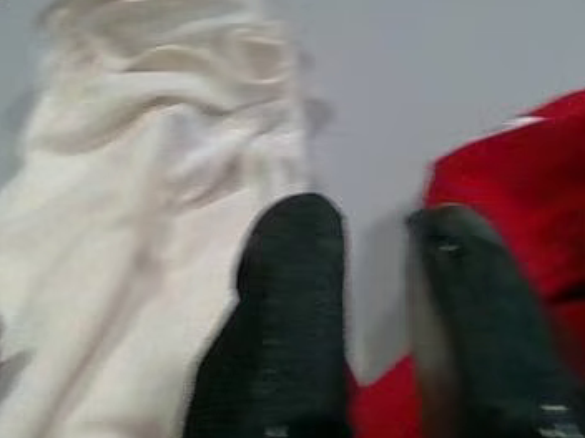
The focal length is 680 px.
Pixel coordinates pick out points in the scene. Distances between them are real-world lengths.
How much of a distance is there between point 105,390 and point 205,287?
4.8 cm

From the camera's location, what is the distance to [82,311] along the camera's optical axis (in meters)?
0.232

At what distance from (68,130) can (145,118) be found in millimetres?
38

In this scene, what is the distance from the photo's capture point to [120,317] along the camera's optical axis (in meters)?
0.234

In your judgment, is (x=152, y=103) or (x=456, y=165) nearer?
(x=456, y=165)

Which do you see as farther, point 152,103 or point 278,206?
point 152,103

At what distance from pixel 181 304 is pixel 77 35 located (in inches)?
7.86

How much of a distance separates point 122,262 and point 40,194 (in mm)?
67

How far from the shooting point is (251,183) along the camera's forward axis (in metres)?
0.277

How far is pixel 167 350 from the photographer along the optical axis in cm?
22.3

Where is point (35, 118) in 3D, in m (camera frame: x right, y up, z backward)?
(-0.127, 0.050, -0.336)

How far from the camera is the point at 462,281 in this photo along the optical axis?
74 mm

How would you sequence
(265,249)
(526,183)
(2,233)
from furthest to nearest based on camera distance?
(2,233) → (526,183) → (265,249)

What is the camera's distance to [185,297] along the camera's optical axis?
23.8 centimetres

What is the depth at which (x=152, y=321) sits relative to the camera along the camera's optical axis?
23.3 cm

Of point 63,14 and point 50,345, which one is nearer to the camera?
point 50,345

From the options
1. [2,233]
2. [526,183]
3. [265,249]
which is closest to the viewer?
[265,249]

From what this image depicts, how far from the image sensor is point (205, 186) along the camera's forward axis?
279 millimetres

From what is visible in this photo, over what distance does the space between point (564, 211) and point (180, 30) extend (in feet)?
0.741

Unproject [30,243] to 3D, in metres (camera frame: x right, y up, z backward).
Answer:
(-0.102, -0.009, -0.266)

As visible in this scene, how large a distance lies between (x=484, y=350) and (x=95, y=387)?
0.173 meters

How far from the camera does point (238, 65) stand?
32.9 centimetres

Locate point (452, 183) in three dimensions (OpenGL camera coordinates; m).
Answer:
(0.048, 0.010, -0.198)
